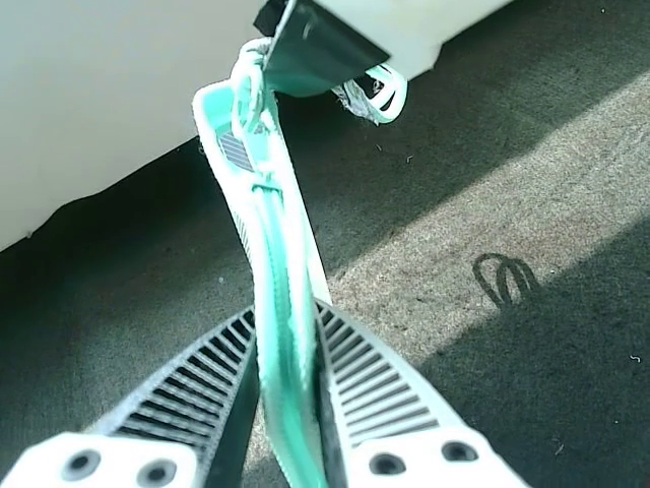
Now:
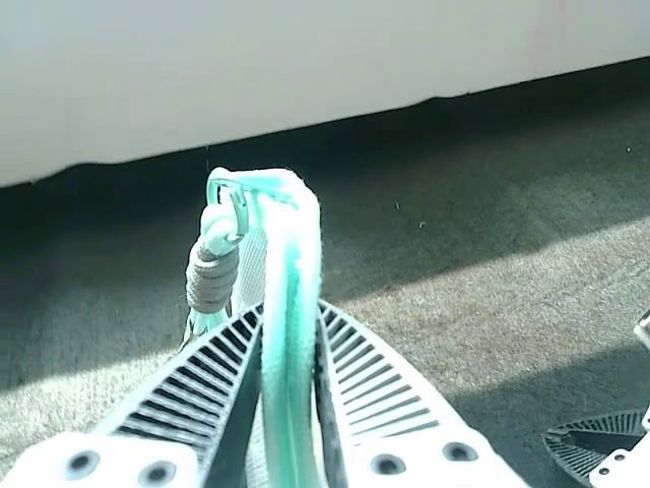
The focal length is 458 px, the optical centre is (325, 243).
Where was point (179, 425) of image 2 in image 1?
on the gripper
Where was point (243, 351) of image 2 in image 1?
on the gripper
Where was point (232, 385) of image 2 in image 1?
on the gripper
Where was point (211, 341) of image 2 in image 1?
on the gripper
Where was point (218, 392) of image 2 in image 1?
on the gripper
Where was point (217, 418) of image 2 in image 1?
on the gripper
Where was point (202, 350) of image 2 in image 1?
on the gripper
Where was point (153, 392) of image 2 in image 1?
on the gripper
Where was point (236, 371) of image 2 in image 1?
on the gripper
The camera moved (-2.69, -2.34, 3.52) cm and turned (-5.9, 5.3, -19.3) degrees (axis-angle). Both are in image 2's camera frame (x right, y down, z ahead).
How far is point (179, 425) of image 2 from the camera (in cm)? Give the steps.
In image 1: it moves with the camera, so can't triangulate
Estimated depth ~ 8.7 cm
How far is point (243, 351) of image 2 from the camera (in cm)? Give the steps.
In image 1: it moves with the camera, so can't triangulate
Estimated depth ~ 11.2 cm
